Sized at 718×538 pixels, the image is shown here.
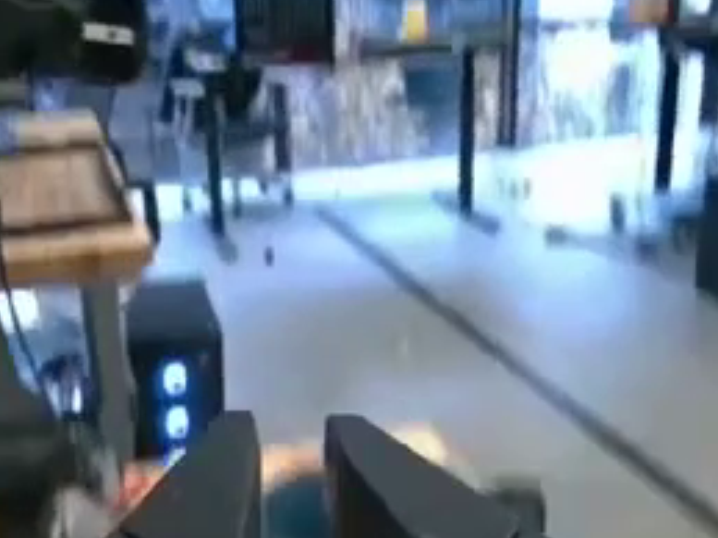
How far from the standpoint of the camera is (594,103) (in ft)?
16.36

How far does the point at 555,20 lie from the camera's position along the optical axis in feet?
15.84

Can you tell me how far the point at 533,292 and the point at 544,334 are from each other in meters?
0.44

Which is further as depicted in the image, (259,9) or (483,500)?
(259,9)

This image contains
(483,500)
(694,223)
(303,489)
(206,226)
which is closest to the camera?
(483,500)

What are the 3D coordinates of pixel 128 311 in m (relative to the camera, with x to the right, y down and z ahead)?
(-0.592, 0.110, 2.267)

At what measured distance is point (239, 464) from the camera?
0.287ft

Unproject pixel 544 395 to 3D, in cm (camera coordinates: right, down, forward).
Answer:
(55.1, 38.6, 284.8)

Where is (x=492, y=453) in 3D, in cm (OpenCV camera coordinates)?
(34.8, 49.8, 249.9)

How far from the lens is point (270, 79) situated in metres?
4.57

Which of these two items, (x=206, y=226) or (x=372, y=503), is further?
(x=206, y=226)

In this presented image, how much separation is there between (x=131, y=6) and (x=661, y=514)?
203.6 cm

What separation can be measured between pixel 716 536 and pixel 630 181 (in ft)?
9.35

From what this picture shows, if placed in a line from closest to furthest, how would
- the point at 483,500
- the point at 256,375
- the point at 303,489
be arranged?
1. the point at 483,500
2. the point at 303,489
3. the point at 256,375

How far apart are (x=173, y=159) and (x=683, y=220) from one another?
2.44 meters

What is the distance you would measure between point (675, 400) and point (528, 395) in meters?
0.41

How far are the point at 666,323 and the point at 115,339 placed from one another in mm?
2295

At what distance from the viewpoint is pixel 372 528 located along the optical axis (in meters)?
0.09

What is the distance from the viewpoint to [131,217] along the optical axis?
1.75 metres

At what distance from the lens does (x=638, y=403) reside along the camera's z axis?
2.79 meters

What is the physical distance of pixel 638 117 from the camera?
16.483 ft

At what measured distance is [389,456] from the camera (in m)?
0.09

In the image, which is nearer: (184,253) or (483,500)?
(483,500)
